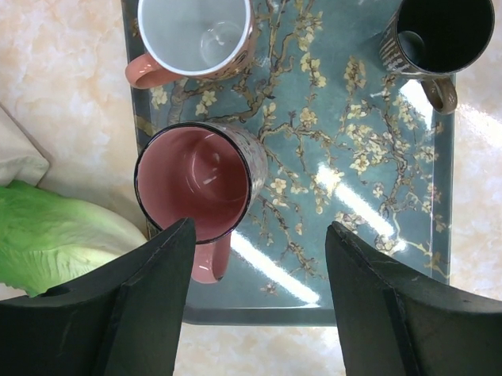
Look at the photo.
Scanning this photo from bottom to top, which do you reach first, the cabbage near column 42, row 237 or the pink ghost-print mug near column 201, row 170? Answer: the cabbage
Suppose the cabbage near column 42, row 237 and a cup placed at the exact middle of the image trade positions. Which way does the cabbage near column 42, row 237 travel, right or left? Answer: right
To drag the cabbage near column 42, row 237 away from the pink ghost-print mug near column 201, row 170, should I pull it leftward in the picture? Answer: yes
